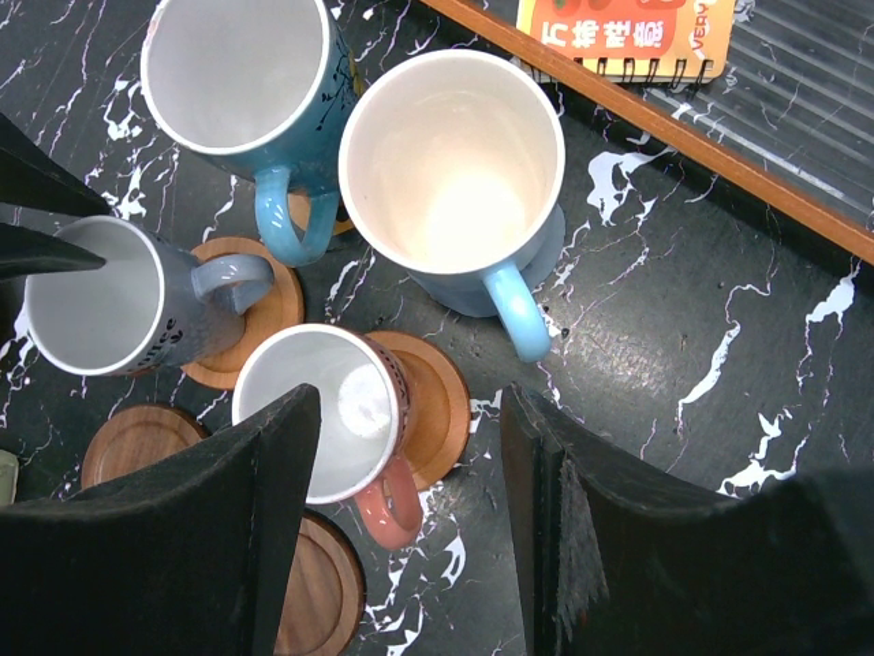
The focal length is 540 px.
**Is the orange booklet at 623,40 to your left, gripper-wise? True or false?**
false

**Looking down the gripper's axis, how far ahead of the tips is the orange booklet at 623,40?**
~20.5 cm

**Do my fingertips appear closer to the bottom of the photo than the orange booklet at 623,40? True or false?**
true

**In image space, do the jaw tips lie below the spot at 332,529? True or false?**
false

